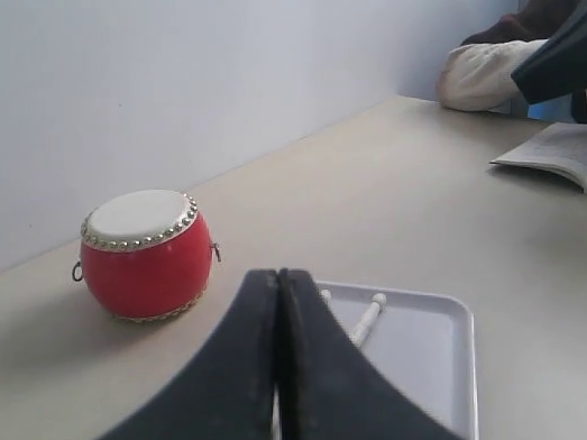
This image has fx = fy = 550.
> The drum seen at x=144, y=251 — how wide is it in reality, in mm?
roughly 134 mm
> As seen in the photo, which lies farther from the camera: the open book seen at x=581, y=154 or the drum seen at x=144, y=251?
the open book
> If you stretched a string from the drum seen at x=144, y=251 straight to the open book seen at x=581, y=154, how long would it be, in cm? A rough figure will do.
roughly 61 cm
